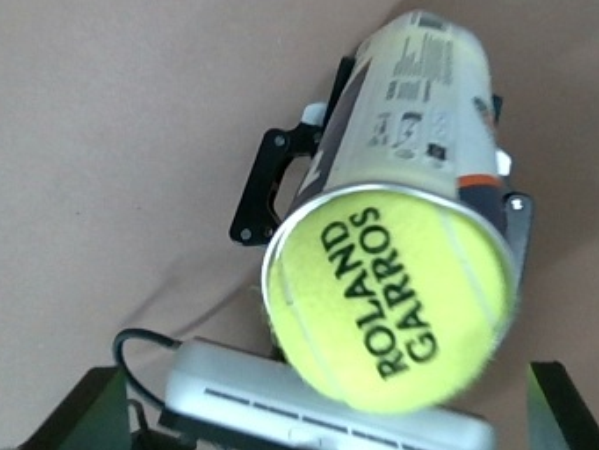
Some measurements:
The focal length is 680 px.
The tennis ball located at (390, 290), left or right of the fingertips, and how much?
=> 0.6 in right.
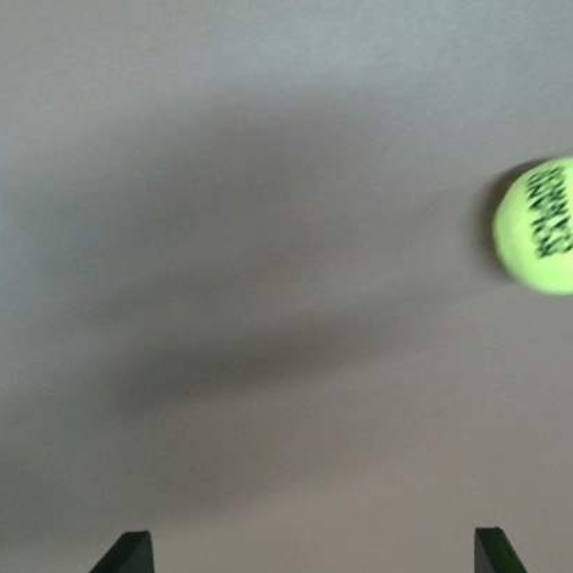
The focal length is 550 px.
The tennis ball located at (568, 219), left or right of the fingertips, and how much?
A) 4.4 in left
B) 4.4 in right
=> B)
